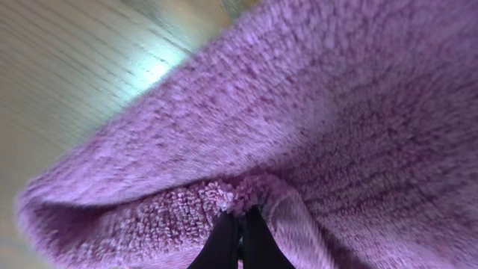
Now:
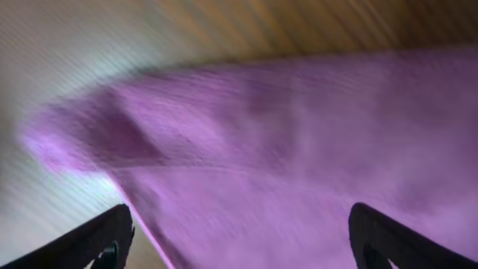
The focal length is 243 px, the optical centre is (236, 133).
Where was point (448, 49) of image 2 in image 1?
out of view
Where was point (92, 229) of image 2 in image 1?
on the gripper
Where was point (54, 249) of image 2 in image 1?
on the gripper
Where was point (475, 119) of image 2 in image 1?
out of view
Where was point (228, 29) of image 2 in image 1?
out of view
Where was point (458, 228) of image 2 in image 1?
out of view
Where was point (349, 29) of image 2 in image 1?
out of view
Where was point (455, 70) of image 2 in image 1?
out of view
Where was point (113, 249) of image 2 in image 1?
on the gripper
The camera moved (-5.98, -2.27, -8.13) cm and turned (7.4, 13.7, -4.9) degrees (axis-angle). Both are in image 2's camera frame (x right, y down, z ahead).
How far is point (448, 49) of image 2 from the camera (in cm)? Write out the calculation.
In image 1: out of view, so can't triangulate
Estimated depth ~ 14.6 cm
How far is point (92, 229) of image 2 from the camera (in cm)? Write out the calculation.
In image 1: it moves with the camera, so can't triangulate
Estimated depth ~ 7.2 cm
